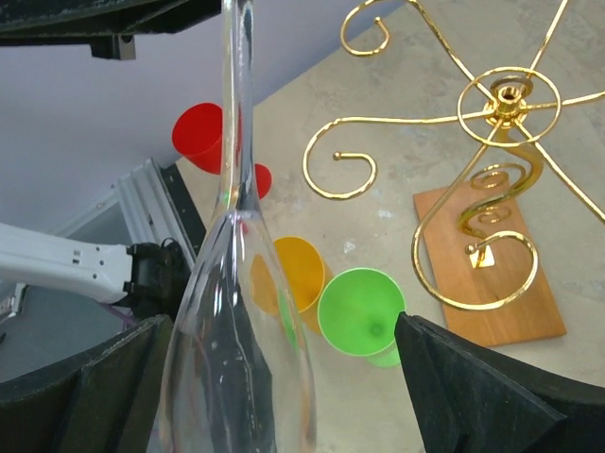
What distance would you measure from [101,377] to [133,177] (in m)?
0.756

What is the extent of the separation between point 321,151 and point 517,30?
0.353m

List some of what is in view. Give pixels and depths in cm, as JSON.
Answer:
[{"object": "gold rack", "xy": [506, 99], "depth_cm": 24.6}]

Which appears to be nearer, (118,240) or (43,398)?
(43,398)

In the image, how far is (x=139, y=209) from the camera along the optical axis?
745mm

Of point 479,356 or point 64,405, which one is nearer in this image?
point 64,405

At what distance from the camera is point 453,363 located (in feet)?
0.320

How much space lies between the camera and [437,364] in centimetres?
10.6

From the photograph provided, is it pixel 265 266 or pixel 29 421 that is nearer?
pixel 29 421

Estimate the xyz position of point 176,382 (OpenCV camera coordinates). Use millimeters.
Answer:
(-36, 44, 113)

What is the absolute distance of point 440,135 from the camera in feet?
2.016

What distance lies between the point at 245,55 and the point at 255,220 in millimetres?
47

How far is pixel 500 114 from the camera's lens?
250mm

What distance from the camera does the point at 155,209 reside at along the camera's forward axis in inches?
28.96

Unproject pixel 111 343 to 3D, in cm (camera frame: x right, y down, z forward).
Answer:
(-5.3, 3.2, 11.0)

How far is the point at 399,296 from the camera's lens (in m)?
0.383

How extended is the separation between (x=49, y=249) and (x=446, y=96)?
0.581 m

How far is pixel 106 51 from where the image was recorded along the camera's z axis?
0.541 ft
